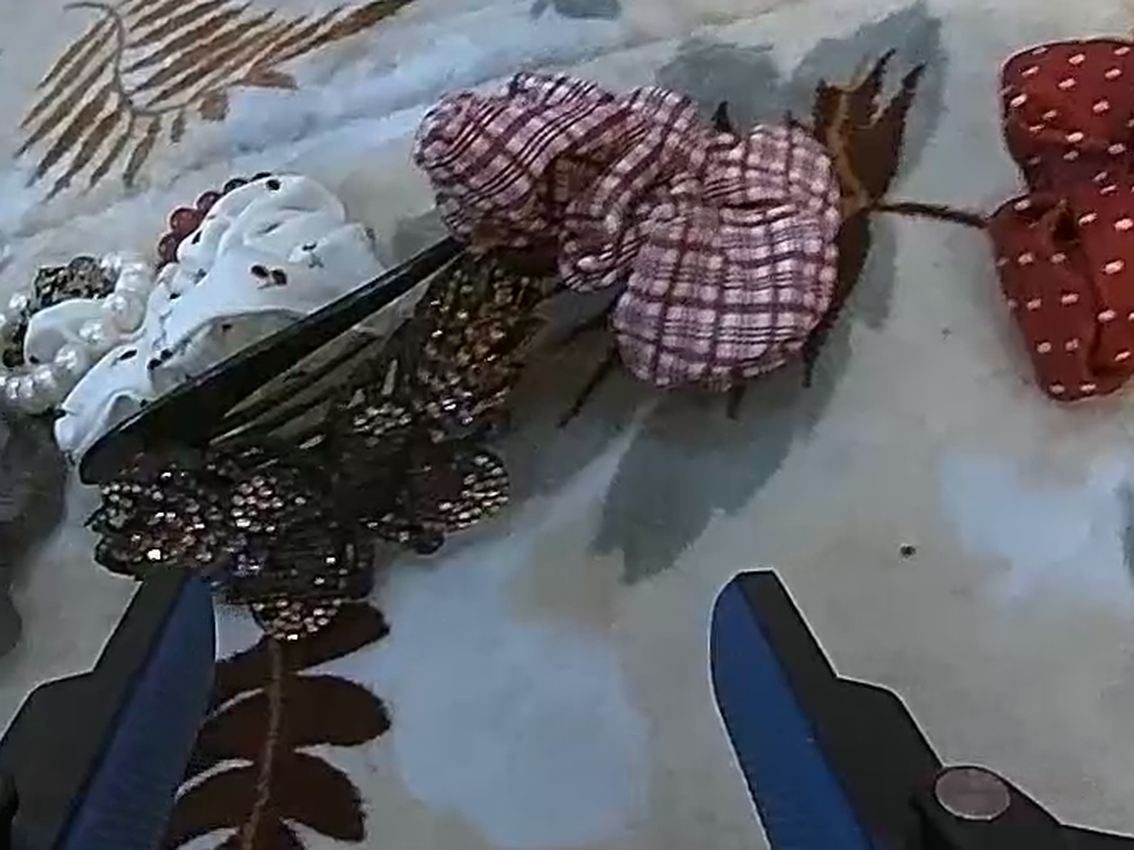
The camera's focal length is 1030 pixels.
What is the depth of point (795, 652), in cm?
9.5
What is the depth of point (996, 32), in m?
0.227
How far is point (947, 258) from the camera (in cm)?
19.5
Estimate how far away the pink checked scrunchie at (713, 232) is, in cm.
19.2
